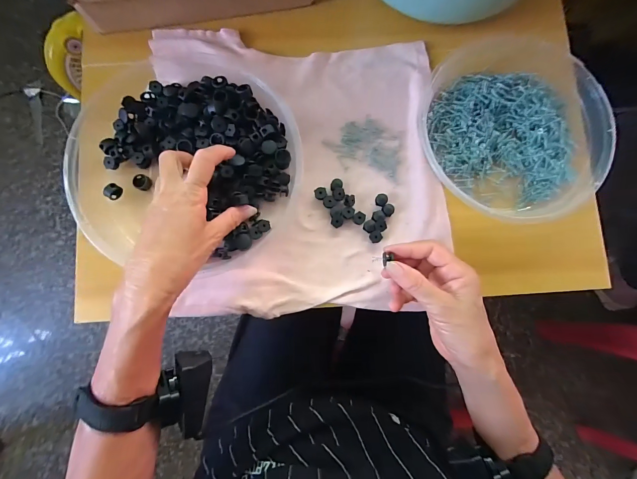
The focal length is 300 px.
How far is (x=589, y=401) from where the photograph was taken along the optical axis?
0.830 m

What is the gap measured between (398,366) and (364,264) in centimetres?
22.6

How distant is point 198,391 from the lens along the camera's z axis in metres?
0.275

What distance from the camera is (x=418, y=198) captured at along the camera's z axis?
335 millimetres

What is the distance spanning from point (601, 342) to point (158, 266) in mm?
967

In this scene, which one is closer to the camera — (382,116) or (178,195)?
(178,195)

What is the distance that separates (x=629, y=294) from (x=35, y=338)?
1.643 m

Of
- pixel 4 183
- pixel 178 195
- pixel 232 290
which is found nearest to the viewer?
pixel 178 195

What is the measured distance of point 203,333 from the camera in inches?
32.62

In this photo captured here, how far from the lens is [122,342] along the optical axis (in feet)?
0.761

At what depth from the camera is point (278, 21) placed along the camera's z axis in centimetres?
38.2

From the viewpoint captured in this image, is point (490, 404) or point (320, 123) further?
point (320, 123)

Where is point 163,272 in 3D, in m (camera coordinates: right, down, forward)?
(-0.122, 0.026, 0.235)

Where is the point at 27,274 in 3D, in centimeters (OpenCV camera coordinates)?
(-80.7, 9.7, 83.0)

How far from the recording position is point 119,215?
337 millimetres

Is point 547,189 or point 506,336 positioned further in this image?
point 506,336

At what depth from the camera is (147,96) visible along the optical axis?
1.118ft

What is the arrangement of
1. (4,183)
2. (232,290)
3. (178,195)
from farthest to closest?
(4,183)
(232,290)
(178,195)

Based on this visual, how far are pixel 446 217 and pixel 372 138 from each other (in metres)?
0.123

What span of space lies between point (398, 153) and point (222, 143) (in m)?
0.198

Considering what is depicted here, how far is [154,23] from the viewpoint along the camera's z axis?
1.198 feet

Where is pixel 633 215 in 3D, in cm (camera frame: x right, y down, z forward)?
(94.4, -7.1, 89.6)

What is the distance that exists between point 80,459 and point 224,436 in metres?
0.172
